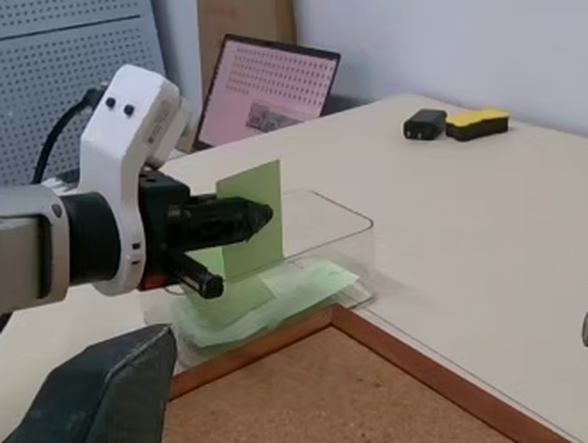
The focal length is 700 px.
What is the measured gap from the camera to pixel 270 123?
110.6 centimetres

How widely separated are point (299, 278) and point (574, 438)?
19.1cm

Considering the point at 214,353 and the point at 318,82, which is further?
the point at 318,82

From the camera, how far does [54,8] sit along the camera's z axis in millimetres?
1410

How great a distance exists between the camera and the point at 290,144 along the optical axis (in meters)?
0.823

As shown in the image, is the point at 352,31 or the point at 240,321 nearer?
the point at 240,321

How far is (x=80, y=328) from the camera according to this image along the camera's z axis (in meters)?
0.469

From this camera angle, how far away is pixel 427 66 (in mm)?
936

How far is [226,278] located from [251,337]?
39mm

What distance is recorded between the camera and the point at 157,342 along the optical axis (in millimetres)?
94

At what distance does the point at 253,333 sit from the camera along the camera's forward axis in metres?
0.427

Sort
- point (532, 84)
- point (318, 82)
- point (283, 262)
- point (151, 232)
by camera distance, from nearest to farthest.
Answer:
point (151, 232)
point (283, 262)
point (532, 84)
point (318, 82)

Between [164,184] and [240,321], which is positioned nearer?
[164,184]

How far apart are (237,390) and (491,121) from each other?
20.18 inches

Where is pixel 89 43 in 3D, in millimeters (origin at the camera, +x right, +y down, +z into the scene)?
(-414, -359, 1461)

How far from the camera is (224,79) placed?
47.52 inches

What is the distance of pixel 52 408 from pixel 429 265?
0.459 metres

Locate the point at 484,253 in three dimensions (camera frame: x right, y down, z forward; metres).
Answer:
(0.143, 0.025, 0.522)

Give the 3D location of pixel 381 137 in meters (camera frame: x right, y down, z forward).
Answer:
(0.101, -0.095, 0.812)

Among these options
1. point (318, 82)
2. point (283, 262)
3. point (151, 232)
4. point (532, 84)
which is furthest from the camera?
point (318, 82)

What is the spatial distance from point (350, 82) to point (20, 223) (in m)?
0.814

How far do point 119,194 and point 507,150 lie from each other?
1.620ft

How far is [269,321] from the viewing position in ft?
1.435
